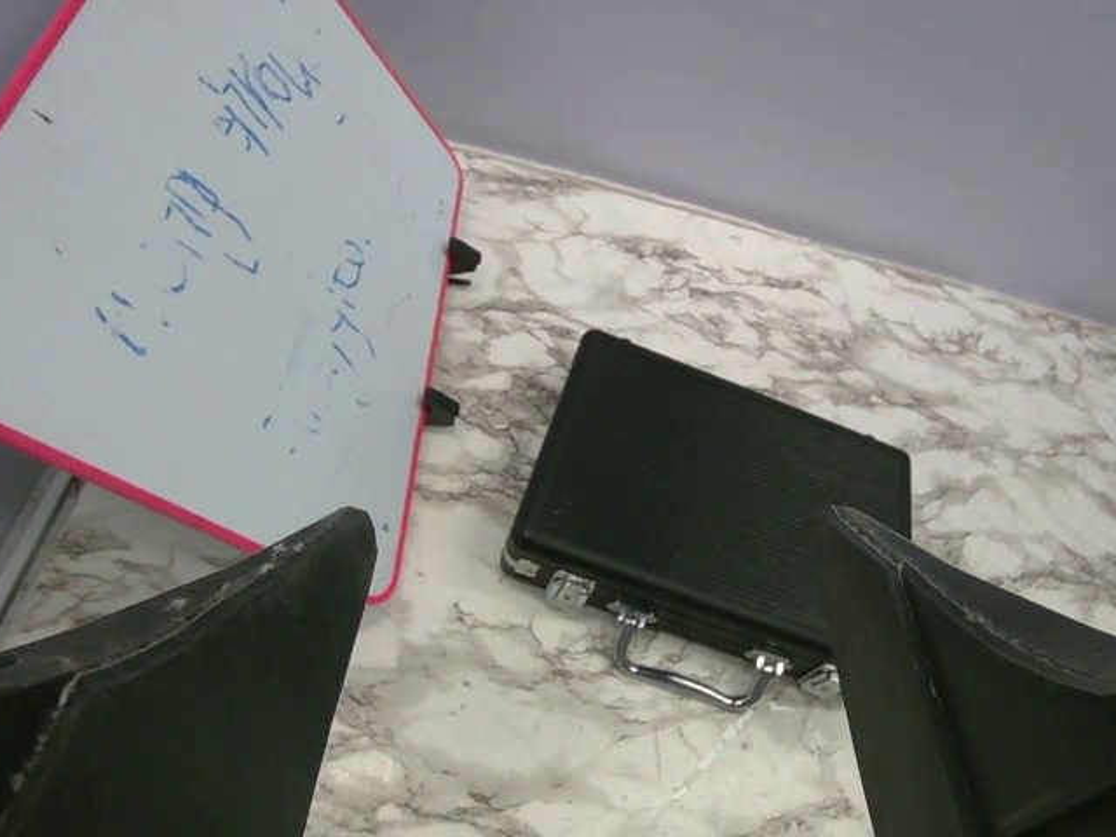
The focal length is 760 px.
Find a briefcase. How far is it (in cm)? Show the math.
Location: (691, 475)
Endpoints: (649, 680), (761, 394)
Span in the image = sqrt((761 - 649)**2 + (680 - 394)**2) = 307 px
Actual span ~ 24.0 cm
Distance = focal length * actual span / span in the image = 760 * 24.0 / 307 = 59.4 cm
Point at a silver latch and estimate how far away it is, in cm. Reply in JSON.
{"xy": [569, 588], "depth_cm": 50.3}
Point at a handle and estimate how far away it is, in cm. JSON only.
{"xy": [635, 619], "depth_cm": 51.4}
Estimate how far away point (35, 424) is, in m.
0.303
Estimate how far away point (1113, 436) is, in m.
0.850
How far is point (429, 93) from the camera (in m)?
0.750
